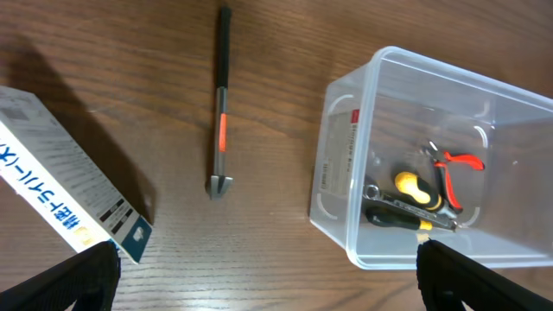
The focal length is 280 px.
**Which is further off, the spot at (61, 101) or the spot at (267, 206)?
(A) the spot at (61, 101) (B) the spot at (267, 206)**
B

**Quick one: depth of the spot at (536, 62)?
(A) 27.6 cm (B) 46.0 cm**
B

**which of the spot at (271, 294) and the spot at (130, 193) does the camera see from farther away
(A) the spot at (130, 193) (B) the spot at (271, 294)**
B

**In the actual world, the spot at (61, 101) is how far from the spot at (536, 62)?
(A) 124.6 cm (B) 65.8 cm**
B

**please estimate depth for the spot at (201, 79)
(A) 14.0 cm (B) 52.8 cm (C) 7.2 cm (D) 27.2 cm**
D

**What's the length of the vector from the spot at (267, 206) to the spot at (271, 294)?
(A) 9.6 cm (B) 26.7 cm (C) 44.5 cm (D) 16.1 cm**
A

